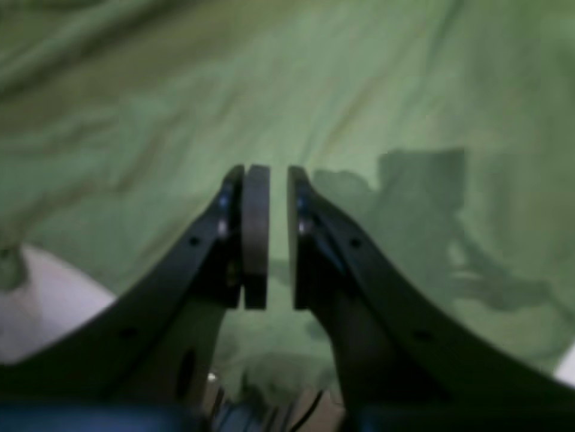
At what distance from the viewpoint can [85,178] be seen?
0.924 feet

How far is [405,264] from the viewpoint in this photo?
0.240 meters

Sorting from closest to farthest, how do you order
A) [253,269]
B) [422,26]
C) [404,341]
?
[404,341], [253,269], [422,26]

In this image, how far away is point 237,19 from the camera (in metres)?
0.216

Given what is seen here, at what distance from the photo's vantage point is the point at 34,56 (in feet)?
0.801

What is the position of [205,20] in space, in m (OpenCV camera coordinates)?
(-0.056, -0.132, 0.219)

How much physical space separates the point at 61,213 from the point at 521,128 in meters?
0.373

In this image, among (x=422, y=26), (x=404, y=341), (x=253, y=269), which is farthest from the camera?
(x=422, y=26)

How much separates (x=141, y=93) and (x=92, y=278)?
19.1 cm

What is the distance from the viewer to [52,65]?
0.810 feet

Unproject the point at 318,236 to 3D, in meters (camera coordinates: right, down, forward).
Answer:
(0.008, 0.005, 0.086)

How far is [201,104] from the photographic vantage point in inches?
9.58

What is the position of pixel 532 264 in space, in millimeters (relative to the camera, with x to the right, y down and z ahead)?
(163, 32, 225)

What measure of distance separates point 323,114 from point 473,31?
9.8 centimetres

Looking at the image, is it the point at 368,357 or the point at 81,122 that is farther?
the point at 81,122

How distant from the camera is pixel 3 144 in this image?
28.4 cm

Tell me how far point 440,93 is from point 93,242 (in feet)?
1.026

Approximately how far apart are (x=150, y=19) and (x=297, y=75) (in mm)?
109

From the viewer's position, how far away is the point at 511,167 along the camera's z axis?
21.4 centimetres

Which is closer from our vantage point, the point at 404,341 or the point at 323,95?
the point at 404,341

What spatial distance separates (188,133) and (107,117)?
69 millimetres

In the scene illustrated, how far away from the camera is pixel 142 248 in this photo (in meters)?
0.292

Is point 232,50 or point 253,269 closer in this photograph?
point 253,269
